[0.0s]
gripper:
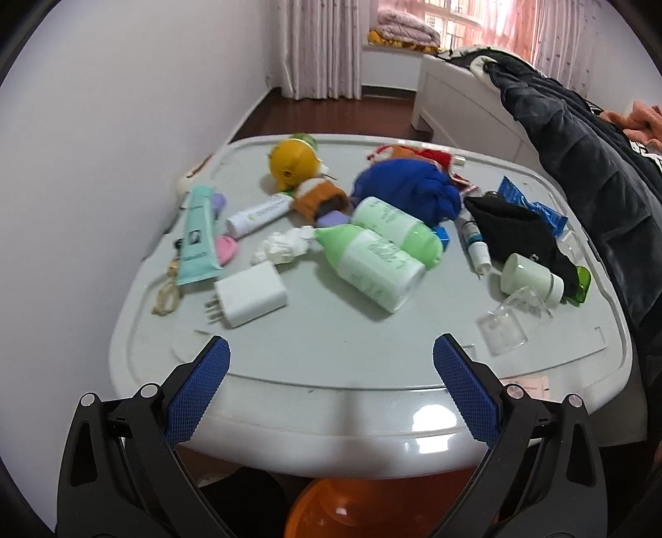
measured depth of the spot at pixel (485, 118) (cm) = 60.7
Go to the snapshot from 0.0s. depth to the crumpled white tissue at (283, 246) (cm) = 21.7
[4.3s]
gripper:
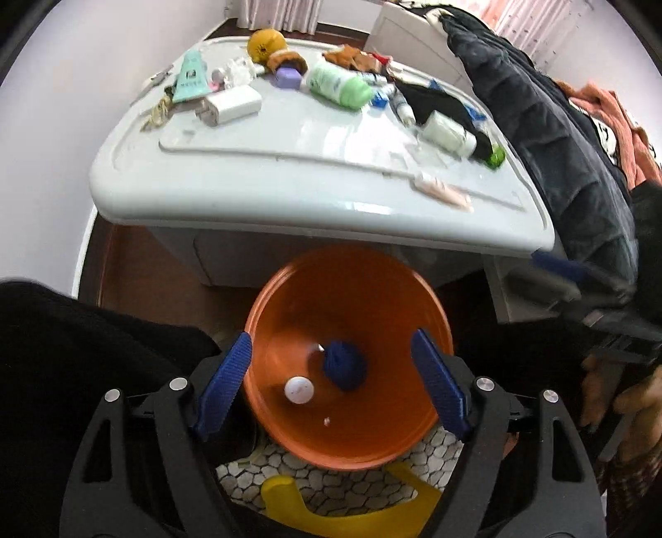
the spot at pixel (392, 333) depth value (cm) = 37.2
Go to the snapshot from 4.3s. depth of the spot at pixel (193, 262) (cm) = 34.2
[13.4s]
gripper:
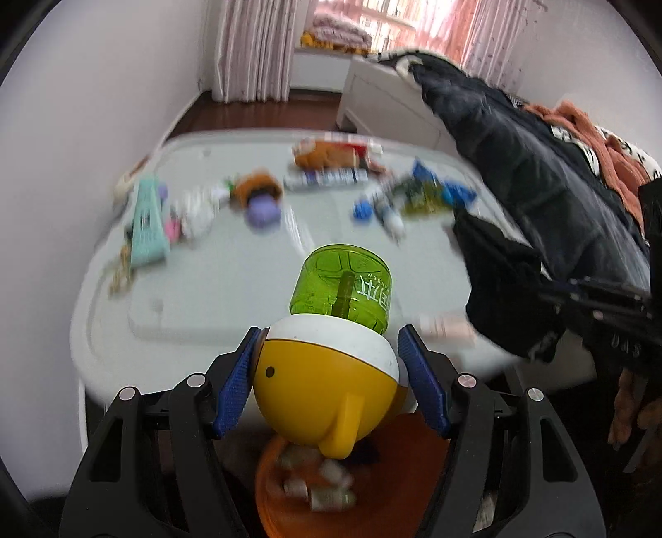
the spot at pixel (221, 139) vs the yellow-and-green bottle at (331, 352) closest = yellow-and-green bottle at (331, 352)
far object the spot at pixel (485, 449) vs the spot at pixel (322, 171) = spot at pixel (322, 171)
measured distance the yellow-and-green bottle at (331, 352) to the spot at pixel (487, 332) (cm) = 12.9
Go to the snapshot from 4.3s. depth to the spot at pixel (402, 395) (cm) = 31.9
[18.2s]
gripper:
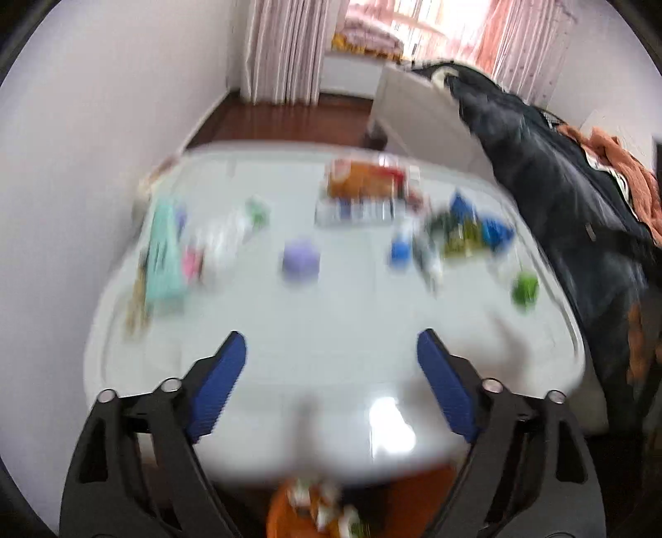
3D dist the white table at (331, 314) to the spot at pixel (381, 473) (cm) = 15.2
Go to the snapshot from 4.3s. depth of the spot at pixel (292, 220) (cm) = 19.3
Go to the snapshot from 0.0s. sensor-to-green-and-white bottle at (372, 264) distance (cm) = 18.8
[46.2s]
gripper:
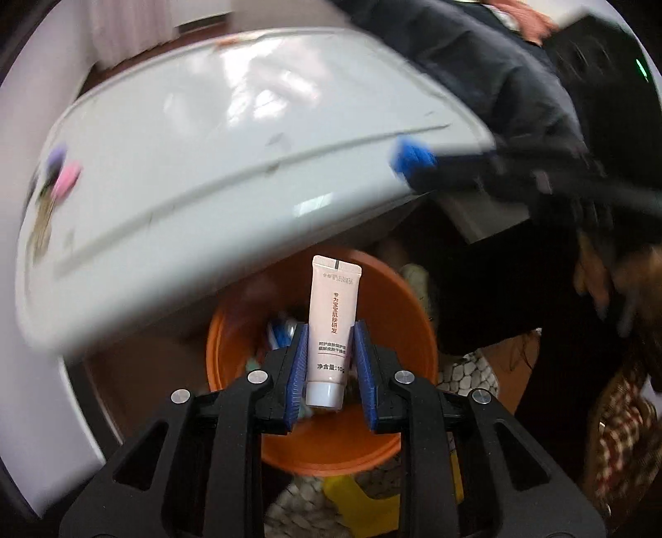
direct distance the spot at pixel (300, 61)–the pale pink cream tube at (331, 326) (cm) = 38.7
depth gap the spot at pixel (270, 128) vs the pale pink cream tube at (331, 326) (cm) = 9.8
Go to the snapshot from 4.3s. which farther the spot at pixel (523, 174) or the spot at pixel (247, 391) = spot at pixel (523, 174)
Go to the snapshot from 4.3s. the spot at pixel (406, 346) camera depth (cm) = 34.8
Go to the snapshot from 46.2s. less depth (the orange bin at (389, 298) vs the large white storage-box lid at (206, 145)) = large white storage-box lid
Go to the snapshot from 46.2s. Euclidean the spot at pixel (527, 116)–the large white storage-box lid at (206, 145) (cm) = 45.9
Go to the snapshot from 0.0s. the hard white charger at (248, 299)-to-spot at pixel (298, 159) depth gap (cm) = 7.7
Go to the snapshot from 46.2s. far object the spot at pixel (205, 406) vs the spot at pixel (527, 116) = spot at pixel (527, 116)
